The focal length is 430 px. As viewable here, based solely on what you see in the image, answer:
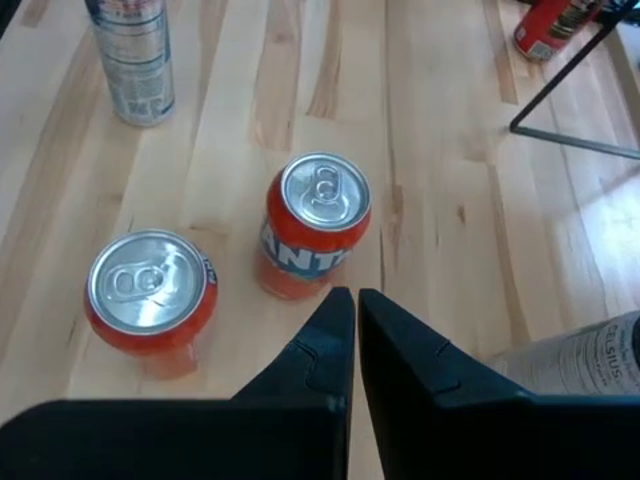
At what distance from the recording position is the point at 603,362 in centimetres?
23.0

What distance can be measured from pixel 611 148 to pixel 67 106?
23.21 inches

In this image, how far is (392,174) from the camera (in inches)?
16.73

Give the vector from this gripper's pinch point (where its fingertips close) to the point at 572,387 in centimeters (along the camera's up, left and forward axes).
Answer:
(-6.8, -13.6, 14.0)

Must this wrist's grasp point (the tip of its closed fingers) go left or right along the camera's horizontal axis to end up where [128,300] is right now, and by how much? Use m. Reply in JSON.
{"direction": "left", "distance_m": 0.101}

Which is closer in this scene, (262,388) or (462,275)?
(262,388)

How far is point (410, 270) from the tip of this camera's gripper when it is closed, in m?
0.283

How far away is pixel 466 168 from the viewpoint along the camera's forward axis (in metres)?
0.449

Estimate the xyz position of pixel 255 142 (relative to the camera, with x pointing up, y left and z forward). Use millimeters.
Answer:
(92, 60, 405)

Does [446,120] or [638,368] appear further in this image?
[446,120]

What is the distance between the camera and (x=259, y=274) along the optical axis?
33.9cm

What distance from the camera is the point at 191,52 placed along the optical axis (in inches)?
17.04

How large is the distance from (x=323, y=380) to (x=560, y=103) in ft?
1.922

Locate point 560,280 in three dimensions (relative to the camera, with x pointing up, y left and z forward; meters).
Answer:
(-0.039, -0.233, 0.415)

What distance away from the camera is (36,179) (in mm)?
344

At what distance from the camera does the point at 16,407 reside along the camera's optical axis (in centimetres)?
28.0

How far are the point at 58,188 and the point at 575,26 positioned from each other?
0.574m

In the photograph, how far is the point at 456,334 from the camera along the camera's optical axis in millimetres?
368

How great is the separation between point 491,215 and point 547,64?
272mm

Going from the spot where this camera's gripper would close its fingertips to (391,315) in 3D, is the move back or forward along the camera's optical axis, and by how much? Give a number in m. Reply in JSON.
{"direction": "back", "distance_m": 0.022}

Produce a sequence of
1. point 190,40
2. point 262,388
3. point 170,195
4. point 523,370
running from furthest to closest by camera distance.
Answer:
point 190,40, point 170,195, point 523,370, point 262,388

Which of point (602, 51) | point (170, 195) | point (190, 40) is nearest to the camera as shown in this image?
point (170, 195)

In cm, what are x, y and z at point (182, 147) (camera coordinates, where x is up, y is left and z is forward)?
(8.3, 12.3, 38.5)

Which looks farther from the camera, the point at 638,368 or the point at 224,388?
the point at 224,388

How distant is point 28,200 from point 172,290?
0.207 meters

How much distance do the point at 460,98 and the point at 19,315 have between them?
1.545ft

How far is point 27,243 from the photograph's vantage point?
32.2 centimetres
